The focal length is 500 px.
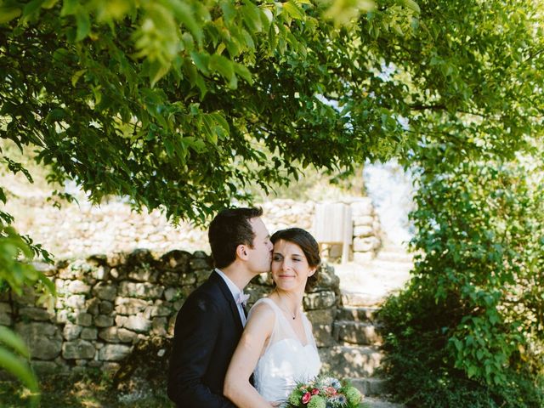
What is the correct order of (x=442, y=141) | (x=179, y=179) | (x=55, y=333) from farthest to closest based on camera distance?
1. (x=55, y=333)
2. (x=442, y=141)
3. (x=179, y=179)

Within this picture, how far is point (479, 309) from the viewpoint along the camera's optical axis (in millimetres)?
6410

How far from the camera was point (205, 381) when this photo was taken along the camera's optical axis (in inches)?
95.4

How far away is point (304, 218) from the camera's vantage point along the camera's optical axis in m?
15.1

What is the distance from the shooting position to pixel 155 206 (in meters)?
3.86

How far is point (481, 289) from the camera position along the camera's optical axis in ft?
19.5

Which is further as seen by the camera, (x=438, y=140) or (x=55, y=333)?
(x=55, y=333)

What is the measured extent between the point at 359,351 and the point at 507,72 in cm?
430

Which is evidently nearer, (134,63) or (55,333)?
(134,63)

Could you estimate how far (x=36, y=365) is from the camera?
766cm

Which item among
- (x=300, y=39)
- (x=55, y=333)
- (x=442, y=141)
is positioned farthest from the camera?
(x=55, y=333)

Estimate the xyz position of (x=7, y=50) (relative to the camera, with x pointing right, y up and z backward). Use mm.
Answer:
(-1588, 920, -3000)

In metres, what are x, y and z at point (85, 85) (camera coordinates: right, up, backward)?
(-1.00, 0.64, -2.69)

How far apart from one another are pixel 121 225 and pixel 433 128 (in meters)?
10.2

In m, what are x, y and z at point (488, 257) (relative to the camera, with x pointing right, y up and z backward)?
(2.54, -0.63, -5.87)

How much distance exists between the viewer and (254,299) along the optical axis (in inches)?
298

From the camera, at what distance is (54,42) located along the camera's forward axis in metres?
2.97

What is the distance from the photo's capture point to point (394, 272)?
11828mm

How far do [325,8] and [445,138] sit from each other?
3439 millimetres

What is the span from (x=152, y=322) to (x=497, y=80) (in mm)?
5813

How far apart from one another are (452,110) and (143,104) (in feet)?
12.5

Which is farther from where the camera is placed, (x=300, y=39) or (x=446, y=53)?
(x=446, y=53)

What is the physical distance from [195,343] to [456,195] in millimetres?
4713
